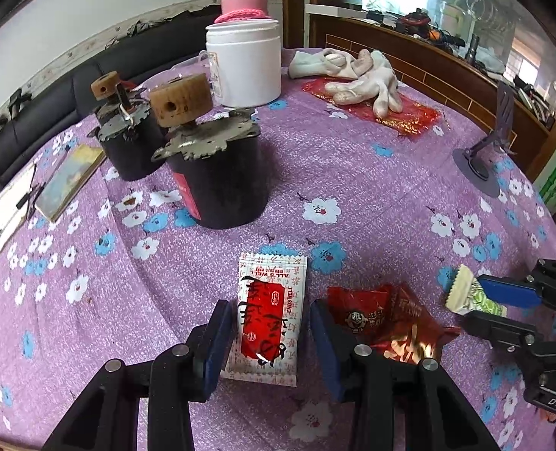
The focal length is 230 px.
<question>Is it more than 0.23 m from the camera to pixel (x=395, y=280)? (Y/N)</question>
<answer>N</answer>
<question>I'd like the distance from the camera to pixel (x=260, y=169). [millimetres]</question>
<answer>143</answer>
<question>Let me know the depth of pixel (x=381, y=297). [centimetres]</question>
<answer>11.2</answer>
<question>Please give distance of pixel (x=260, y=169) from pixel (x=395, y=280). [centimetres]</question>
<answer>11.0</answer>
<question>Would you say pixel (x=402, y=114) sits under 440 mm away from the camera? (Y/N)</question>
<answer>Y</answer>
